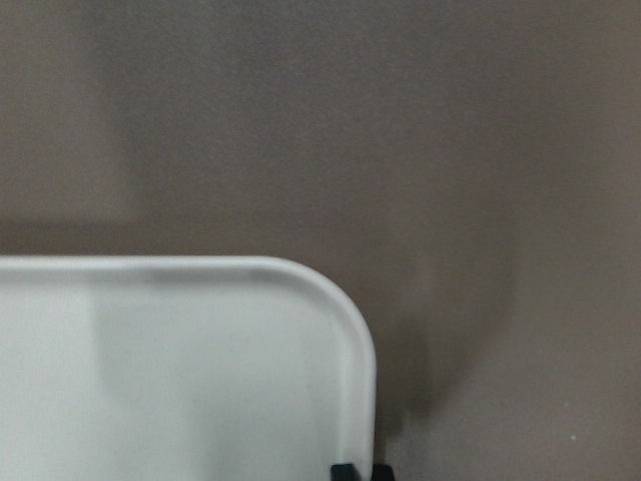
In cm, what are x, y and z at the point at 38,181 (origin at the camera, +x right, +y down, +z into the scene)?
(-8.6, -1.7, 14.0)

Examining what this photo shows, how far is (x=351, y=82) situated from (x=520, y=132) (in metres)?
0.053

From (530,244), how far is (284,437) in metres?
0.100

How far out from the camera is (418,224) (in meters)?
0.144

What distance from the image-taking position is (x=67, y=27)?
132 mm

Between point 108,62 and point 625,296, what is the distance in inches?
6.88

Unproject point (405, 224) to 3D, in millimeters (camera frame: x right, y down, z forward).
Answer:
(26, -4, 144)

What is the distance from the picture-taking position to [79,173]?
140 mm

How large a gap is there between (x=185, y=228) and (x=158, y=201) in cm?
1.1

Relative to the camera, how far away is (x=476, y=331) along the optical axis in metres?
0.150

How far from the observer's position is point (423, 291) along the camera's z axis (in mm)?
147

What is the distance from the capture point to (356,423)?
15.0cm

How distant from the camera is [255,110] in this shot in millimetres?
137

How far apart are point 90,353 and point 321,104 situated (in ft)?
0.345

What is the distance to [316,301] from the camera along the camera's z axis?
146 millimetres

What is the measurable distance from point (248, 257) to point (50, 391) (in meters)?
0.077

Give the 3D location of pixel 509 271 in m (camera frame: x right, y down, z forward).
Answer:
(0.059, 0.010, 0.147)

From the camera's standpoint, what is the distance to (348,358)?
0.484 feet
